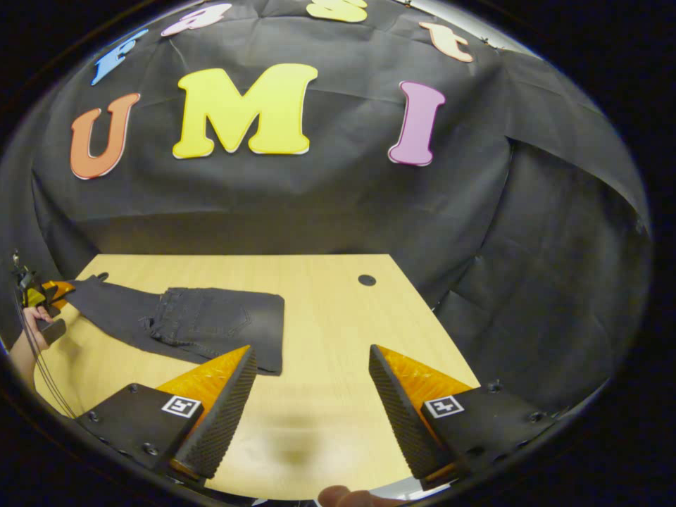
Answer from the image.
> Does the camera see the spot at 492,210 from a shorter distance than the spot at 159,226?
no
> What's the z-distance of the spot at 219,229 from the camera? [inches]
Depth: 22.1 inches.
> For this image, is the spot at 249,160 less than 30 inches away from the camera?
yes
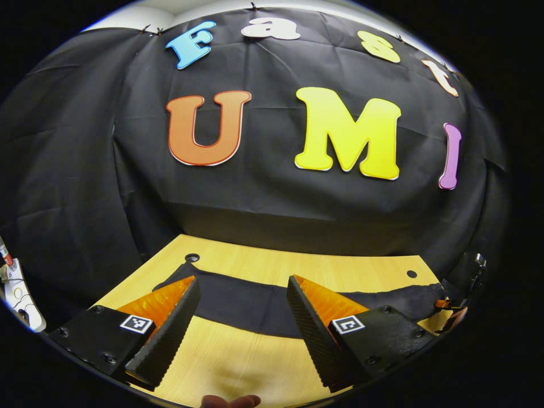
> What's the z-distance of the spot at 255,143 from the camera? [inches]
Depth: 20.5 inches.
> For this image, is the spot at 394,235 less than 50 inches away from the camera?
yes
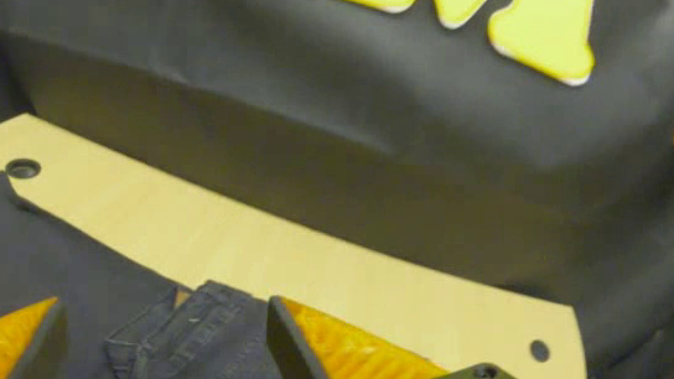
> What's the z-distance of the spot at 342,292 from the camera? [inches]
Depth: 19.8 inches.
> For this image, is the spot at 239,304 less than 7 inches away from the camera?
no
